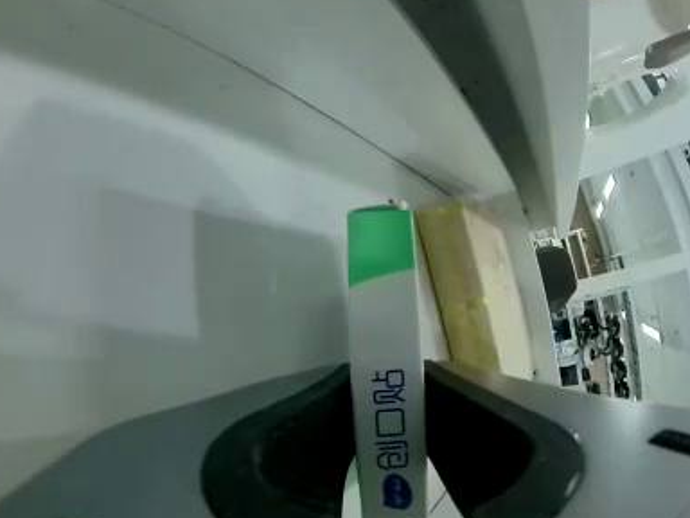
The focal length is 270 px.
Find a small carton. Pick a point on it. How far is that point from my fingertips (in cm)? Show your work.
Where the fingertips would meet: at (397, 359), depth ≈ 11.0 cm
Small carton: at (385, 339), depth ≈ 8.2 cm
Ahead = object depth − fingertip depth = 8.2 − 11.0 = -2.8 cm
Right of the fingertips ≈ -0.6 cm
Down from the fingertips ≈ -2.1 cm
Total distance = √(ahead² + right² + down²) = √((-2.8)² + (-0.6)² + (-2.1)²) = 3.6 cm
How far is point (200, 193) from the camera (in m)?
0.09
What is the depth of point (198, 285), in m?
0.09
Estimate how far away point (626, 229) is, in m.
4.31
